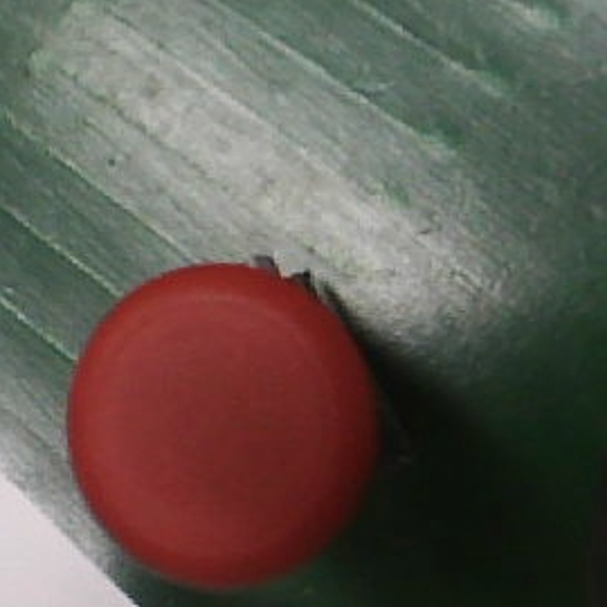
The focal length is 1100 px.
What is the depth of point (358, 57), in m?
0.208
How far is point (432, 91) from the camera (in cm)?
20.4
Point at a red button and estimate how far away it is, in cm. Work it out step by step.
Pixel: (221, 403)
Opposite edges: (222, 266), (222, 585)
Size in pixels = 585 - 266 = 319 px
True size ≈ 4.2 cm
Depth = focal length * true size / size in pixels = 1100 * 4.2 / 319 = 14.5 cm
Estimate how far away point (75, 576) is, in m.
0.284
